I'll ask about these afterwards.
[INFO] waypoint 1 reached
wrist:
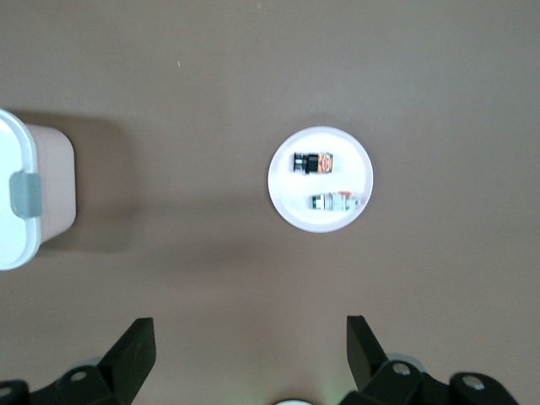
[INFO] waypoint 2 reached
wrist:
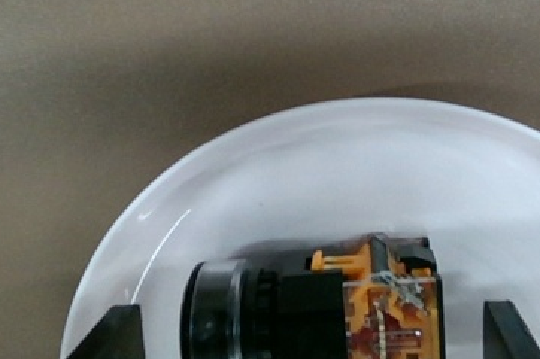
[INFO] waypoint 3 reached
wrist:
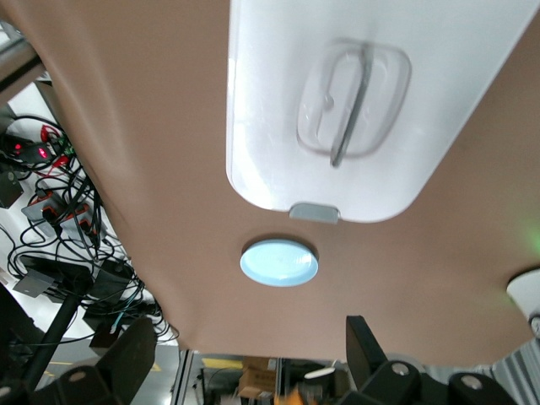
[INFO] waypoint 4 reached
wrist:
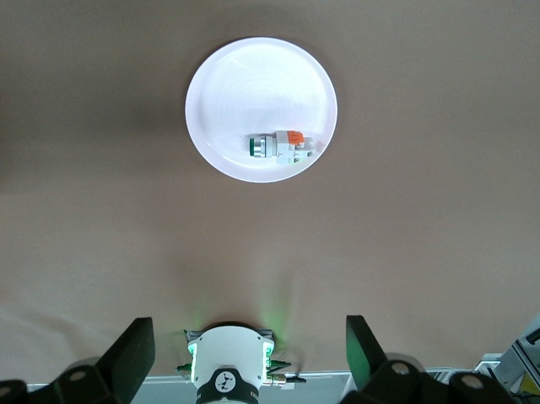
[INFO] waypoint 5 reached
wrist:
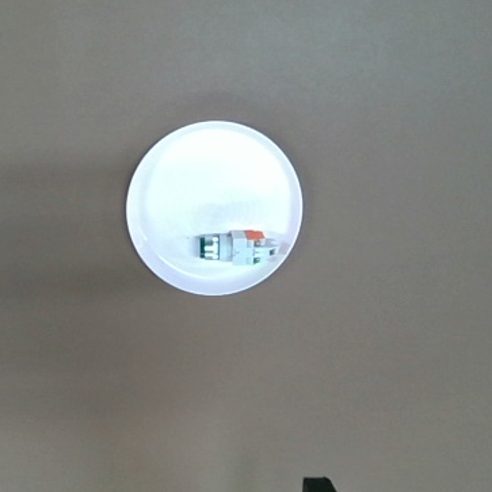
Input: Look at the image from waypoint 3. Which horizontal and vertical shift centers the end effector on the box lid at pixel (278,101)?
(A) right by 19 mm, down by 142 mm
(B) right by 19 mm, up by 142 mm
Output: B
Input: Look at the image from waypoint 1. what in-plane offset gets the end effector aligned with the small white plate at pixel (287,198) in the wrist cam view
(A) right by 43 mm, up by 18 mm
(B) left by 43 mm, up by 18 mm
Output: A
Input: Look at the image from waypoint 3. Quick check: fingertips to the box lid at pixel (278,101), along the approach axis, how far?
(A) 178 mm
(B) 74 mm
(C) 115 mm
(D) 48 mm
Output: A
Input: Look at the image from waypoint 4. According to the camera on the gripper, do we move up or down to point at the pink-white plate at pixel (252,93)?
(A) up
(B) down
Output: A
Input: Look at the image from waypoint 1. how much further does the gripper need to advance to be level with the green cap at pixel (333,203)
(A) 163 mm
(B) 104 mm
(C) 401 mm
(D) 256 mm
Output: C
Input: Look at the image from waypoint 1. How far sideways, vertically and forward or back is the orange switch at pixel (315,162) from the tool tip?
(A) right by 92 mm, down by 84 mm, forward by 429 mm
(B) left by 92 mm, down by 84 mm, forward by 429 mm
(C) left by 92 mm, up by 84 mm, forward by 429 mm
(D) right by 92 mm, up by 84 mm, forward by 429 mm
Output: D
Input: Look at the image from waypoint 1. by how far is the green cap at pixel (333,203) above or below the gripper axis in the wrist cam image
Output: up by 15 mm
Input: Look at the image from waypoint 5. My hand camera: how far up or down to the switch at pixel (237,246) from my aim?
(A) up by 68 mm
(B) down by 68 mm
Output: A
